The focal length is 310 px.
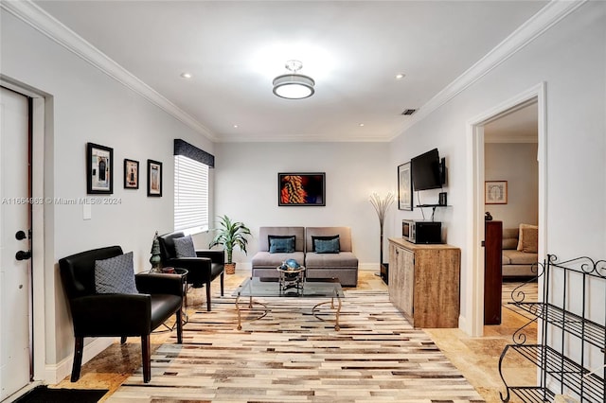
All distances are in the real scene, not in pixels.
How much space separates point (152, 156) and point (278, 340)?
2.55 m

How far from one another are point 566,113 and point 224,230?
16.9 ft

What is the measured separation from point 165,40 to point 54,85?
854mm

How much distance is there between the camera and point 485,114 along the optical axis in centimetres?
276

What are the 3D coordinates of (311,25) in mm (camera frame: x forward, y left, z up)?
(2162, -56, 1239)

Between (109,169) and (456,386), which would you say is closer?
(456,386)

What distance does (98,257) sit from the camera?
254cm

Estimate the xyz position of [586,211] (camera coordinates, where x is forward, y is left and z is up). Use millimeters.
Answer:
(1797, -1654, -58)

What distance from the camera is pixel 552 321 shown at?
2.02 m

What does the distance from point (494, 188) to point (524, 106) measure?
391 cm

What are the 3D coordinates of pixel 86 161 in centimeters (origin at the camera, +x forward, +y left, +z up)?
(258, 181, 34)

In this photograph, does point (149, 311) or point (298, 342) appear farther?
point (298, 342)

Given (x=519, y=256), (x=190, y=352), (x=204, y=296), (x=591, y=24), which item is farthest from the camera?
(x=519, y=256)

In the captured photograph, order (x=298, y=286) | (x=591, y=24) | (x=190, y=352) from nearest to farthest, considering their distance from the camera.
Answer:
(x=591, y=24) → (x=190, y=352) → (x=298, y=286)

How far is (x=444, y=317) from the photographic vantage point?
10.7ft

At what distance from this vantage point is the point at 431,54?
2.60m

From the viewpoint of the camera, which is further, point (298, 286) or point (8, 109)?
point (298, 286)

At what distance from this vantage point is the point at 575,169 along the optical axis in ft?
6.13

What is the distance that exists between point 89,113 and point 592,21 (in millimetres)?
3566

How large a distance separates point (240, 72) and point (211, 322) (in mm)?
2639

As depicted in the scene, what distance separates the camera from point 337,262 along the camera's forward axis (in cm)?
487

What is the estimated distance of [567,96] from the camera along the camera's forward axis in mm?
1922

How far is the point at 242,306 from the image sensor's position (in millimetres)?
3842
